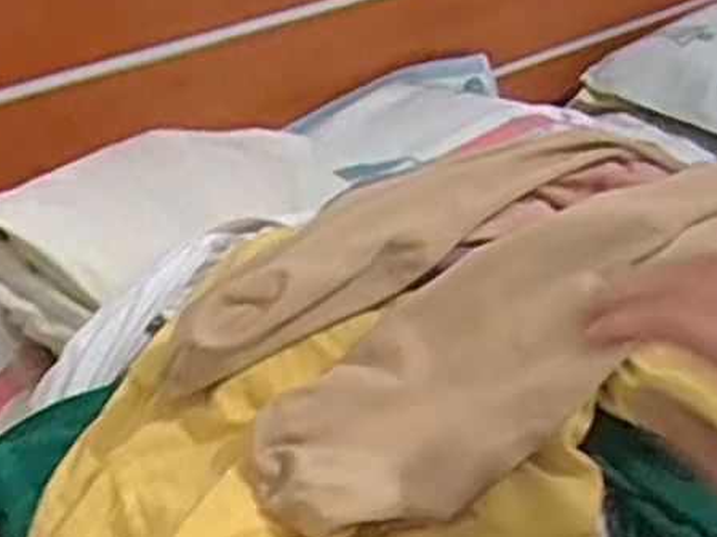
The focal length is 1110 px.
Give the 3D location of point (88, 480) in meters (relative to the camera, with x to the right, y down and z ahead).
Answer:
(-0.135, 0.107, 0.566)

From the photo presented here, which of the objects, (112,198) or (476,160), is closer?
(476,160)

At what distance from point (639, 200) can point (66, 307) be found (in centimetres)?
36.8

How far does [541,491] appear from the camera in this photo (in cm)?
53.7

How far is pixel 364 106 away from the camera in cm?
122.6

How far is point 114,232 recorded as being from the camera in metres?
0.77

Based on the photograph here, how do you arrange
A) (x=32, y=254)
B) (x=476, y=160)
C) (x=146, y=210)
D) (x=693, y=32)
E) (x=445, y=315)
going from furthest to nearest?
1. (x=693, y=32)
2. (x=146, y=210)
3. (x=32, y=254)
4. (x=476, y=160)
5. (x=445, y=315)

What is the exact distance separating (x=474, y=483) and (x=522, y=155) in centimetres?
21.1

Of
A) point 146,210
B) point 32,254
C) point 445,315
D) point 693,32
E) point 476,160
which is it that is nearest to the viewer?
point 445,315

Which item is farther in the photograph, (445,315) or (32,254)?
(32,254)

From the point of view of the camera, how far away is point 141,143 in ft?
2.83

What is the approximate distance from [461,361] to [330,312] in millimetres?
73

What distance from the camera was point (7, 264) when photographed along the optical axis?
2.403 ft

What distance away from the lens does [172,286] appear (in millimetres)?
689

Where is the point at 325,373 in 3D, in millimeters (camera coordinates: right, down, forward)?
(-16, 52, 548)

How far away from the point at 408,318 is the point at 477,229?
7.9 centimetres

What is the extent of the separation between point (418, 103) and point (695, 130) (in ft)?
1.21

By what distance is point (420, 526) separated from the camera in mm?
502

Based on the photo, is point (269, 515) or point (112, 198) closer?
point (269, 515)

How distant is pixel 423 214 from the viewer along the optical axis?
591 millimetres

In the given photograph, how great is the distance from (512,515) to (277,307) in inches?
6.13

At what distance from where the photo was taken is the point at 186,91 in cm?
127.2

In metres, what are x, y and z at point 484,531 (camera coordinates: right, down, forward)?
(0.060, 0.126, 0.522)
